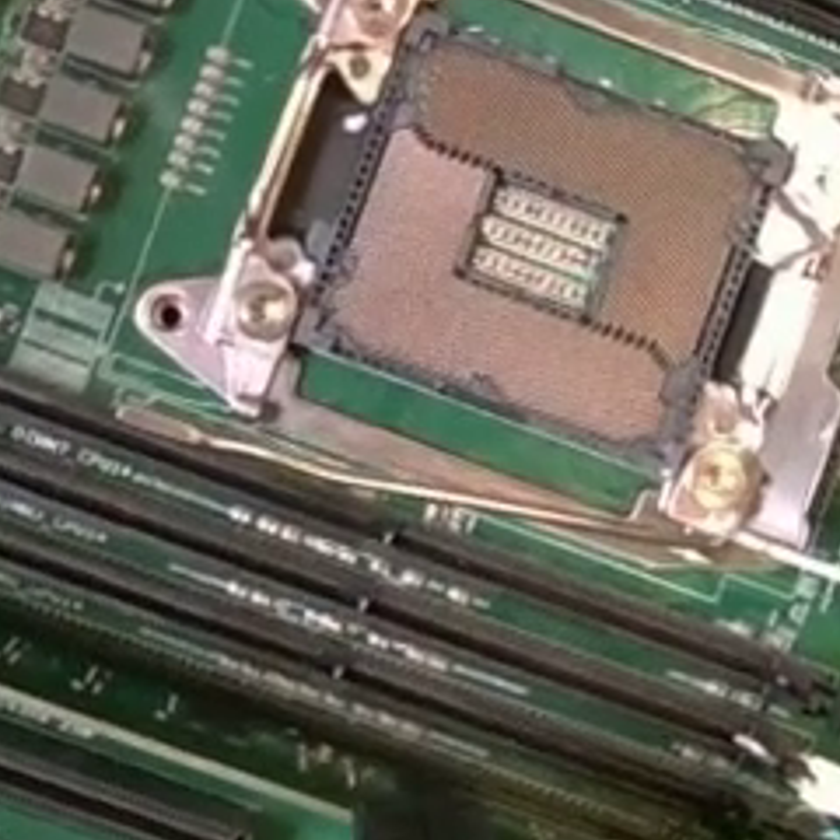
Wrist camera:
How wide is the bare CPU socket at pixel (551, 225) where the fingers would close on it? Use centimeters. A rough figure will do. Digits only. 6
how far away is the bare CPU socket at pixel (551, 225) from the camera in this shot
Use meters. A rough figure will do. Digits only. 0.20
